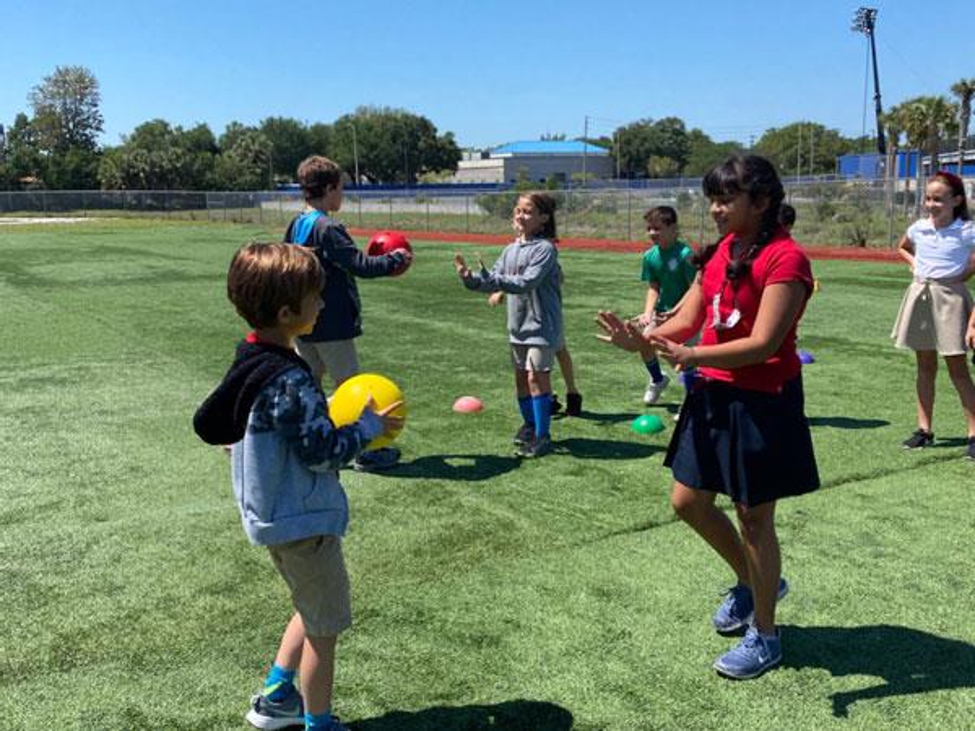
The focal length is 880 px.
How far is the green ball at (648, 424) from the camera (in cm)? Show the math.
Edge pixels: (631, 425), (664, 425)
Physical span ≈ 27.5 cm
Apparent span = 664 - 631 = 33 px
Depth = focal length × physical span / apparent span = 880 × 27.5 / 33 = 733.3 cm
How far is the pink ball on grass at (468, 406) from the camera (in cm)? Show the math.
Edge pixels: (452, 406), (483, 406)
Physical span ≈ 28.0 cm
Apparent span = 483 - 452 = 31 px
Depth = focal length × physical span / apparent span = 880 × 28.0 / 31 = 794.8 cm
